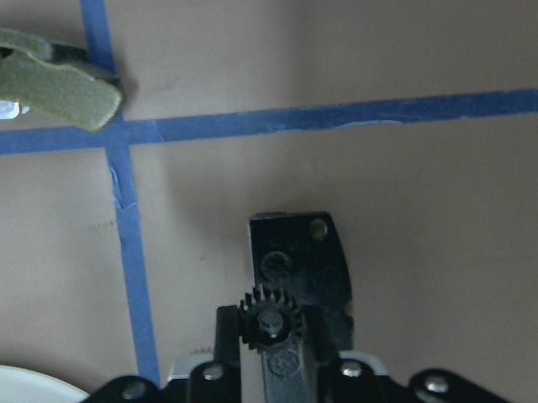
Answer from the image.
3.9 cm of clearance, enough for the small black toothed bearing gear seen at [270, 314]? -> yes
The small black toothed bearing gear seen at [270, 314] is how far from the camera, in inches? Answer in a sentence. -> The distance between the lens and the small black toothed bearing gear seen at [270, 314] is 5.8 in.
